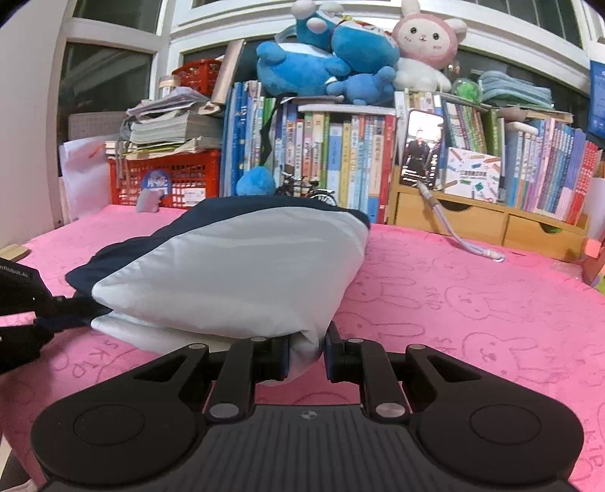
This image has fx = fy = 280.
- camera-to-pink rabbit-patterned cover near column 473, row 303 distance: 0.292 m
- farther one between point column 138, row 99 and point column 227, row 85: point column 138, row 99
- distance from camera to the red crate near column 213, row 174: 0.556 m
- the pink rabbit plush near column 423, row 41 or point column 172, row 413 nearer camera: point column 172, row 413
